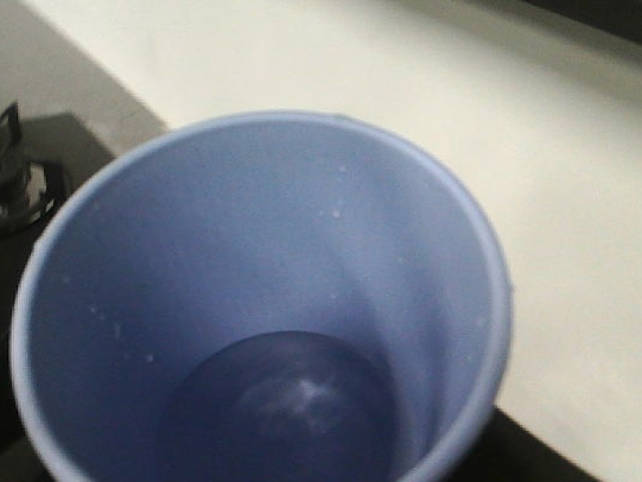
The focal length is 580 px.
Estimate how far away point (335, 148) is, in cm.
12.2
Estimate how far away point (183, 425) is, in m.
0.14
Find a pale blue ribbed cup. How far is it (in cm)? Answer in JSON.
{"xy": [239, 228], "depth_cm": 13.6}
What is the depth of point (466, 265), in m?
0.10
